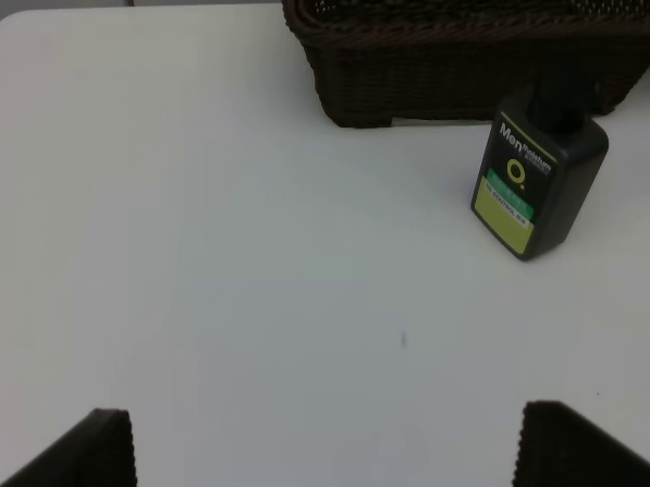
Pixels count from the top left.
- need to line the fingers up with the dark green bottle @ column 536, row 180, which way, left or right?
- Confirmed: right.
- Could you tell me the side and height adjustment to line the gripper up with the dark brown basket @ column 422, row 65? No need to be exact.
- 8 centimeters right and 2 centimeters up, roughly.
- What depth does the camera see the dark green bottle @ column 536, row 180 at? No need to be exact.
- I'd estimate 38 centimeters.
